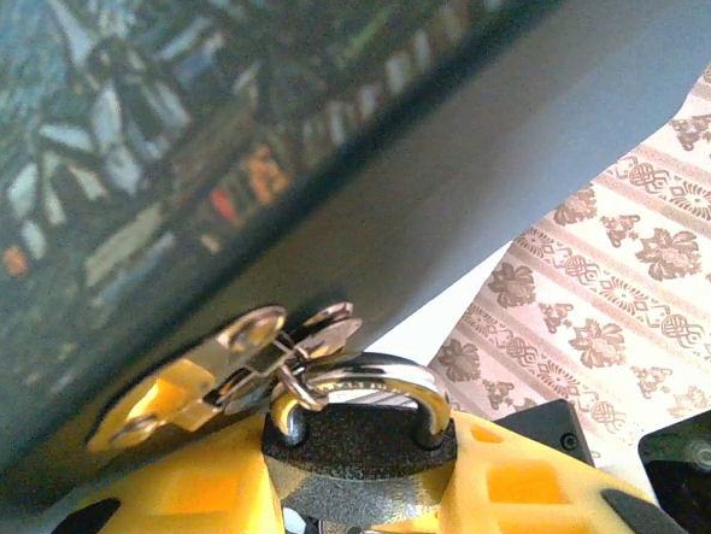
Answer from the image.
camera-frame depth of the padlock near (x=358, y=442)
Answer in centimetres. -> I'd say 7.4 centimetres.
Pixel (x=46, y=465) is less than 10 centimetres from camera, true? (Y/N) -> Y.
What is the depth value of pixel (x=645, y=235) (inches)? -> About 23.6 inches from the camera.
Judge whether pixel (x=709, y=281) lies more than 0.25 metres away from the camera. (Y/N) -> Y.
